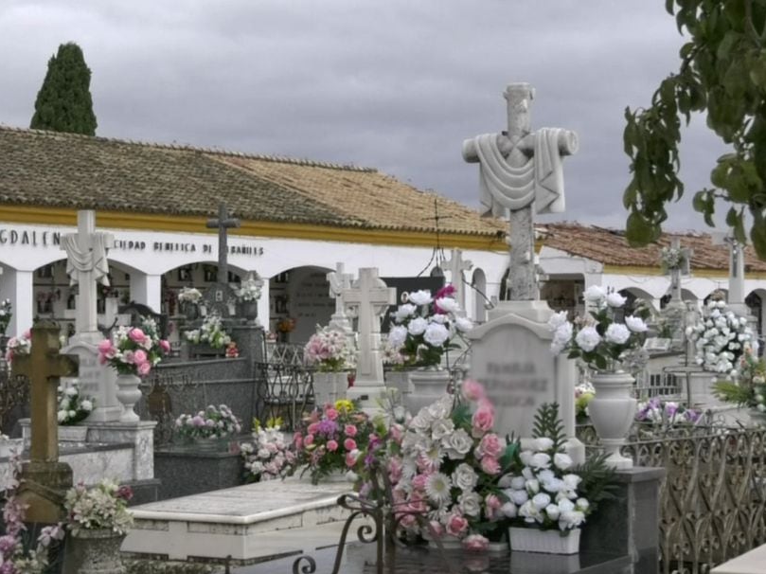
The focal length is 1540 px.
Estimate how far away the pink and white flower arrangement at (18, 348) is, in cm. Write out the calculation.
Edge pixels: (30, 331), (7, 362)
Real size: about 35.5 cm
Size in the image = sqrt((30 - 7)^2 + (362 - 331)^2) = 39 px
Distance = focal length * real size / size in the image = 1540 * 35.5 / 39 = 1401.8 cm
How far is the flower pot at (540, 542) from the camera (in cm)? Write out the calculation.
Edge pixels: (508, 540), (580, 541)
Real size: about 36.9 cm
Size in the image = sqrt((580 - 508)^2 + (541 - 540)^2) = 72 px
Distance = focal length * real size / size in the image = 1540 * 36.9 / 72 = 789.2 cm
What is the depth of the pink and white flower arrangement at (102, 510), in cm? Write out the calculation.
Edge pixels: (64, 507), (128, 507)
Real size: about 33.5 cm
Size in the image = 128 - 64 = 64 px
Distance = focal length * real size / size in the image = 1540 * 33.5 / 64 = 806.1 cm
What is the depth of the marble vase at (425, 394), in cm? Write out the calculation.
Edge pixels: (415, 369), (415, 415)
Real size: about 27.5 cm
Size in the image = 415 - 369 = 46 px
Distance = focal length * real size / size in the image = 1540 * 27.5 / 46 = 920.7 cm
